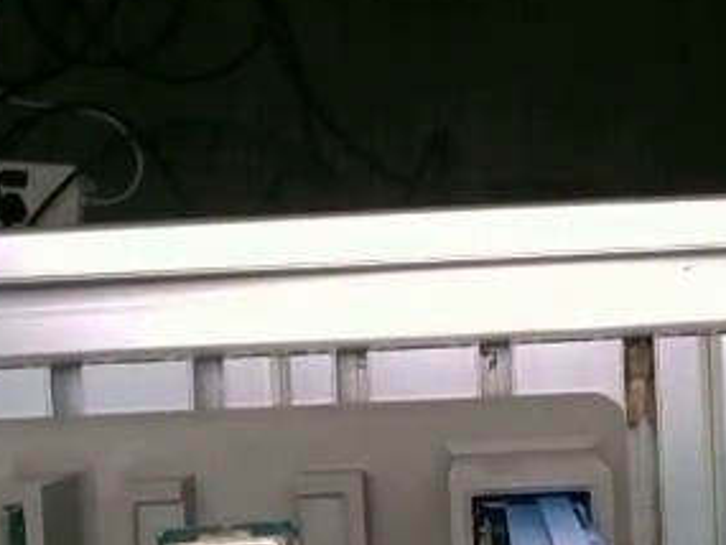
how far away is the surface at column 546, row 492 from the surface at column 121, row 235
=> Estimated: 13.8 cm.
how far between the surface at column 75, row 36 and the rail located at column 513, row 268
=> Straight line: 100.2 cm.
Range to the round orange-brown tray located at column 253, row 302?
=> I don't see the round orange-brown tray anywhere in the frame.
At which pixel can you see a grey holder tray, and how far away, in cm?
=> column 105, row 459, 28.1 cm
